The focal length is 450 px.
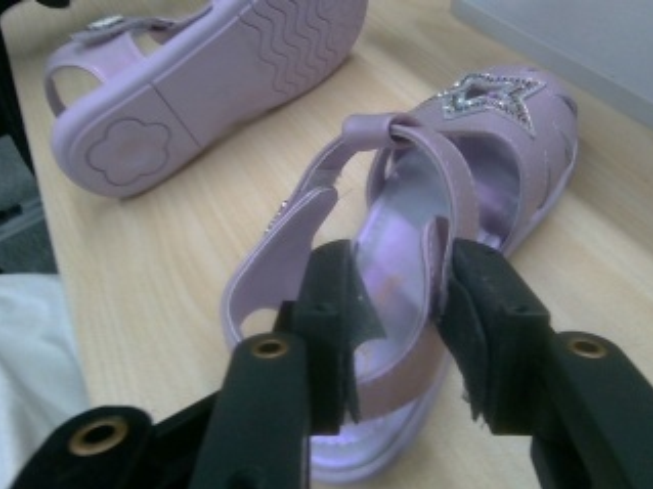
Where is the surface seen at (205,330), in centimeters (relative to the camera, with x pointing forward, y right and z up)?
(18.1, -4.8, -3.4)

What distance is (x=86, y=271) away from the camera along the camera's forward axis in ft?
0.696

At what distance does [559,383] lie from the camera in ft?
0.202

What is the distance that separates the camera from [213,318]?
0.184m

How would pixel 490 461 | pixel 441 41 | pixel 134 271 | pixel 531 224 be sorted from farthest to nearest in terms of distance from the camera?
pixel 441 41 > pixel 134 271 > pixel 531 224 > pixel 490 461

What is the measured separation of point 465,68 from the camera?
24.5 centimetres

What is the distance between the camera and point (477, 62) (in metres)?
0.247

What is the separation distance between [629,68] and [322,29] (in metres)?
0.154

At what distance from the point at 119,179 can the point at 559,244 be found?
0.653 ft

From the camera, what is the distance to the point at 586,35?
0.227 meters

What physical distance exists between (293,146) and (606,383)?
0.649 feet

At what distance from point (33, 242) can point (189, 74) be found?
1.200m

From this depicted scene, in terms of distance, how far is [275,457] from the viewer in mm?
50

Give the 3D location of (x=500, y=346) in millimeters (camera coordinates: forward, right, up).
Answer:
(70, 28, -17)

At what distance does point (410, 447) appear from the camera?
5.50 inches

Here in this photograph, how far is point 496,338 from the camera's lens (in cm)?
7.2

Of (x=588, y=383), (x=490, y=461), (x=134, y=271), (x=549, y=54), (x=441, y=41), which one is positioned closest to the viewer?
(x=588, y=383)

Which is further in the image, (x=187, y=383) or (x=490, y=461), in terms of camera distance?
(x=187, y=383)

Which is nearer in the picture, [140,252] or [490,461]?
[490,461]

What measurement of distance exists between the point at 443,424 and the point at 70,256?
18.4 centimetres

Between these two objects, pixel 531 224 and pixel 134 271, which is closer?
pixel 531 224

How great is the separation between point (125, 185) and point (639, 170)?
236 mm

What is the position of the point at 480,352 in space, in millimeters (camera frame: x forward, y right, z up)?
(75, 27, -19)
